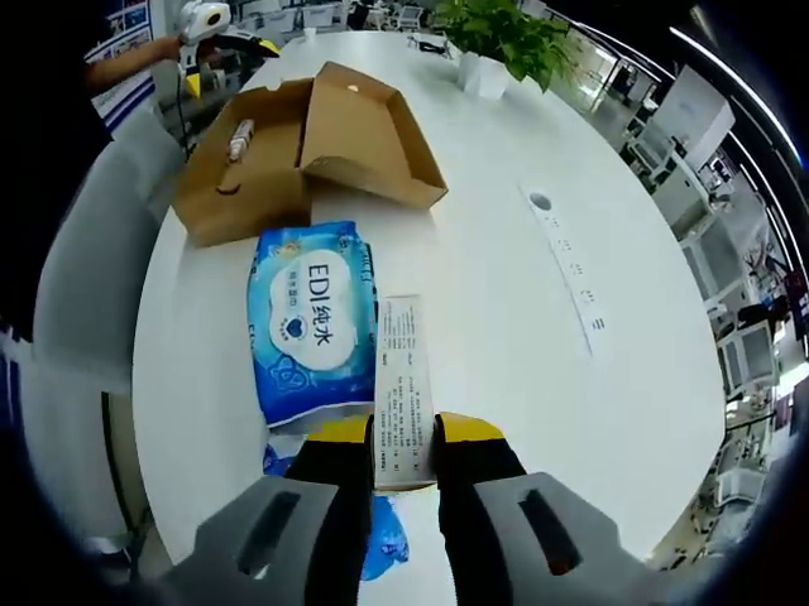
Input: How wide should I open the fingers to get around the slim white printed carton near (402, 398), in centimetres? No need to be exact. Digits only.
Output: 3
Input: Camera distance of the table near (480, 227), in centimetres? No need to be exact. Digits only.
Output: 33
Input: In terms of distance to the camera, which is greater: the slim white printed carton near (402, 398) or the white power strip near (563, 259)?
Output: white power strip
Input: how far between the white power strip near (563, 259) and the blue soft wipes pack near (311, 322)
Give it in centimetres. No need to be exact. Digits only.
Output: 33
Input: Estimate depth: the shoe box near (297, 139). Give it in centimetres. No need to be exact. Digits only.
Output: 36
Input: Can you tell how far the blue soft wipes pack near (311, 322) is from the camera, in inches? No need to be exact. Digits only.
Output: 8
